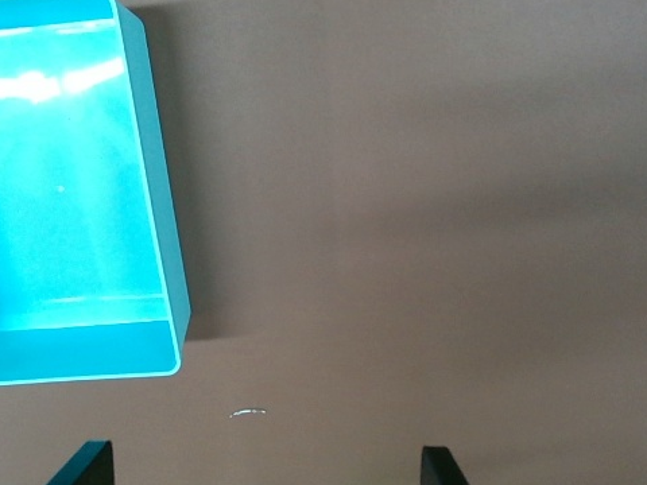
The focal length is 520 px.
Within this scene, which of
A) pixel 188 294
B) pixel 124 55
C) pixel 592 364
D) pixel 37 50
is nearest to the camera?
pixel 124 55

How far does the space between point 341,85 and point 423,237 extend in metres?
0.172

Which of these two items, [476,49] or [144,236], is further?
[144,236]

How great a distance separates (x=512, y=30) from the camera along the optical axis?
48.9 centimetres

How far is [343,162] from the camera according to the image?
0.519 metres

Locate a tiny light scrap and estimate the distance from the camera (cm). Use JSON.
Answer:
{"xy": [247, 411], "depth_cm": 60.2}

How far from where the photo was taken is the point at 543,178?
531mm

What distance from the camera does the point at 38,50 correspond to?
478 millimetres

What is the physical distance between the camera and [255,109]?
1.643ft

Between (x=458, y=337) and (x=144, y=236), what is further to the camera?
(x=458, y=337)

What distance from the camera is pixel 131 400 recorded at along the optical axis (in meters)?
0.592

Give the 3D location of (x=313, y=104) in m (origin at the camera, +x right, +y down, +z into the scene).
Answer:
(-0.010, -0.129, 0.501)

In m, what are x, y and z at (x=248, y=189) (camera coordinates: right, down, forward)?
(-0.075, -0.053, 0.523)

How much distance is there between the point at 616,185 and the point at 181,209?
0.437 m

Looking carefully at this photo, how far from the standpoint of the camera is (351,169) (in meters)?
0.521

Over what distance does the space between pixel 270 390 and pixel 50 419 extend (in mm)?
269

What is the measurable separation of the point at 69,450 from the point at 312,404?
1.007ft

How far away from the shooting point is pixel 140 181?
1.700 ft
